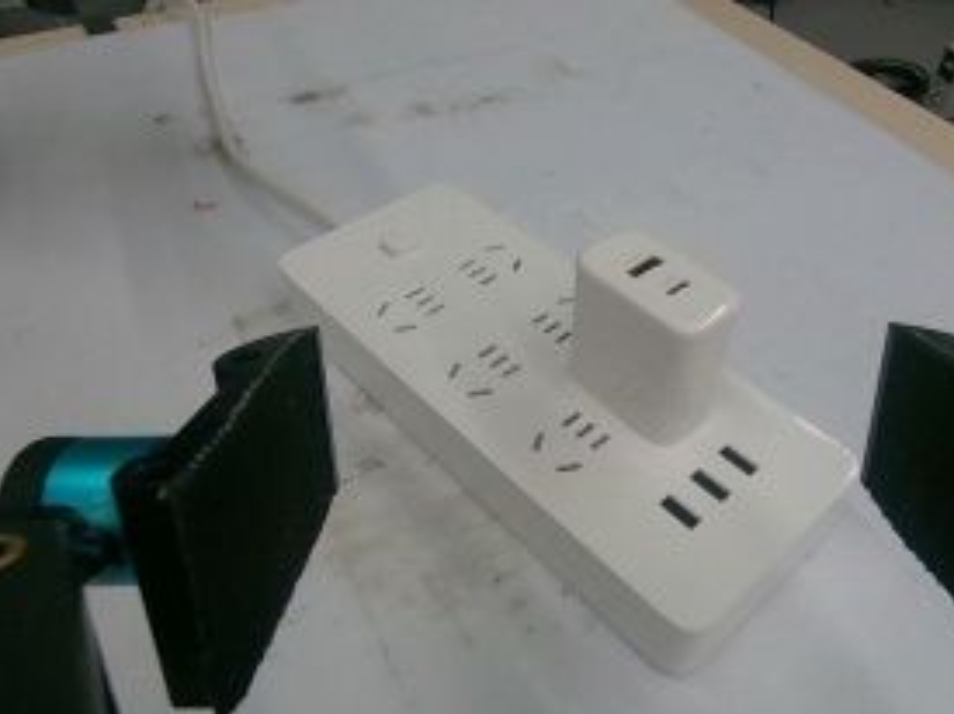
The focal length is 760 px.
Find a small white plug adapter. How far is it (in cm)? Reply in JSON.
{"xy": [657, 306], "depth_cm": 20.6}
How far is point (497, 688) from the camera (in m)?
0.216
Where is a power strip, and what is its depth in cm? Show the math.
Pixel: (660, 480)
Edge pixels: (470, 486), (685, 261)
Span in pixels = sqrt((685 - 470)^2 + (486 - 261)^2) = 311 px
Real span ≈ 9.9 cm
Depth = focal length * real span / span in pixels = 760 * 9.9 / 311 = 24.2 cm
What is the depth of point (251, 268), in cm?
33.8
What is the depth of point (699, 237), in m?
0.358
